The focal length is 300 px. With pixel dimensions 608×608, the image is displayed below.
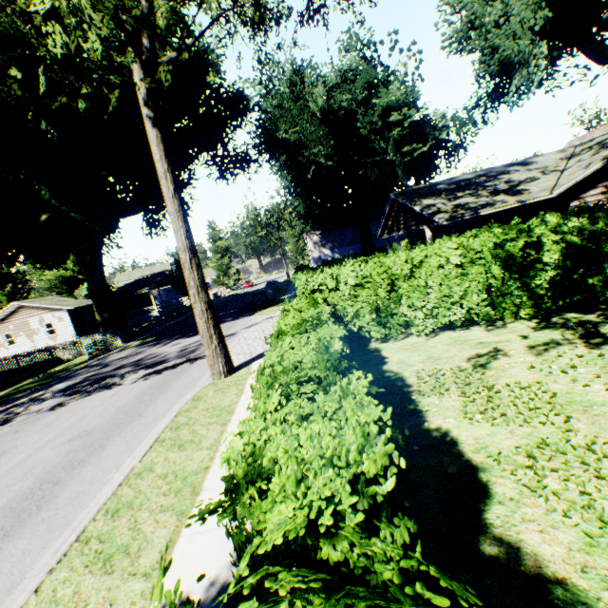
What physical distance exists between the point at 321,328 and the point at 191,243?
690 centimetres

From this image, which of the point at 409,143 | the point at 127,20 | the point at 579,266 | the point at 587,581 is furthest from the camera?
the point at 409,143

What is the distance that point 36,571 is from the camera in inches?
183

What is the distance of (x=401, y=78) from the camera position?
1358 inches

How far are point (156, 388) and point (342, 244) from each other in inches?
1953

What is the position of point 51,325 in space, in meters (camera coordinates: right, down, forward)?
(-36.84, 3.12, 44.41)

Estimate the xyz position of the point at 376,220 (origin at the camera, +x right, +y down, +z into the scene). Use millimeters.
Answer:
(13619, -15577, 56969)

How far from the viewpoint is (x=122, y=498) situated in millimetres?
5672

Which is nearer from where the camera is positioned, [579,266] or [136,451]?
[136,451]

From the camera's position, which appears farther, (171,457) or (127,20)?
(127,20)

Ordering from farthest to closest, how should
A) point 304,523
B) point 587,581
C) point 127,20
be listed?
point 127,20 → point 587,581 → point 304,523

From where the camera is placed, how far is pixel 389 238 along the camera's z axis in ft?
189

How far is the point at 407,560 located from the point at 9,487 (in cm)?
1015

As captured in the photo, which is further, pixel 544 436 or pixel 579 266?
pixel 579 266

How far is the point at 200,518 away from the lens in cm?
206

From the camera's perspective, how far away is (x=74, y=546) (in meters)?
4.78

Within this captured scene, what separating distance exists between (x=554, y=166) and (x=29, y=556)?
73.0ft

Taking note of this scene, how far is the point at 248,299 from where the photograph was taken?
39781 millimetres

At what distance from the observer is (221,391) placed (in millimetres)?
9703

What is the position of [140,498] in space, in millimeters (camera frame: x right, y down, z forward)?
(-2986, 3540, 5539)

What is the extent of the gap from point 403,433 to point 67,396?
15.6 meters

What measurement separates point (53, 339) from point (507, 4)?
4948cm

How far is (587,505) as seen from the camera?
351cm
